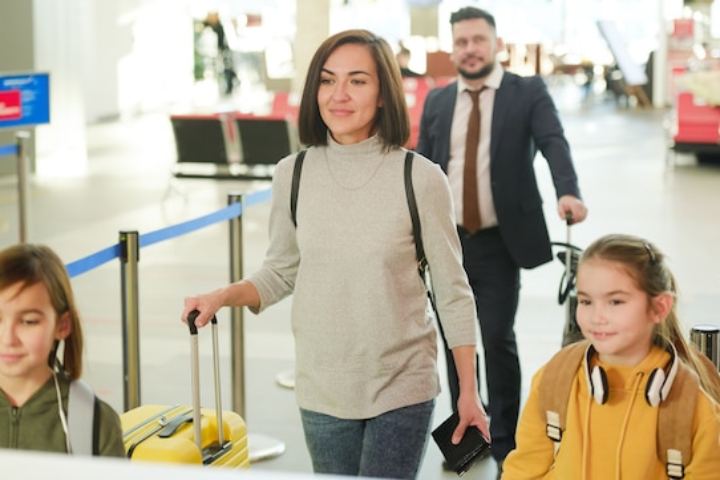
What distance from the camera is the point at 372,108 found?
11.4 ft

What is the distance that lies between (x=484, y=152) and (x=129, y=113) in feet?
81.2

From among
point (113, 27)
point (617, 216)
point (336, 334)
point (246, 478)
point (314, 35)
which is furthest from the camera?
point (113, 27)

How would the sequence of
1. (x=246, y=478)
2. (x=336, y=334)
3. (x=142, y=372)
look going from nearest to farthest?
(x=246, y=478)
(x=336, y=334)
(x=142, y=372)

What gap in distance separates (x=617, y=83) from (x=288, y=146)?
17182mm

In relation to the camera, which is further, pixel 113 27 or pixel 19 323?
pixel 113 27

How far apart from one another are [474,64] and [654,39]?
4222cm

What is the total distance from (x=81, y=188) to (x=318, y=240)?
13565 millimetres

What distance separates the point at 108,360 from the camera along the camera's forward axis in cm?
810

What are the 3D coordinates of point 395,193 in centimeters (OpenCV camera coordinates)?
(9, -12, 342)

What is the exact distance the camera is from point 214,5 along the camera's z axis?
46565 mm

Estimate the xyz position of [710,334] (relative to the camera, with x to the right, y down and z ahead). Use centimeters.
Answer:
(103, 28, 393)

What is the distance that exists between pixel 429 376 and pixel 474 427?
177 mm

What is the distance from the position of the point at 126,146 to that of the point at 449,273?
19425mm

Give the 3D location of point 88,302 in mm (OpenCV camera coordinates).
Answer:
(-1993, 458, 9816)

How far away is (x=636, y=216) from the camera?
14017 millimetres

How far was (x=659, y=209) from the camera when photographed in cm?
1447

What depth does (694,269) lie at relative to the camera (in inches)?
431

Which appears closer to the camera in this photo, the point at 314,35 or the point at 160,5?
the point at 314,35

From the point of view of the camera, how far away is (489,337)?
5615 mm

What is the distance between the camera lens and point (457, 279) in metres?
3.52

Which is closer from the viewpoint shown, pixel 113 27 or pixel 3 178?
pixel 3 178

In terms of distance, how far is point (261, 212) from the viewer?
14621mm
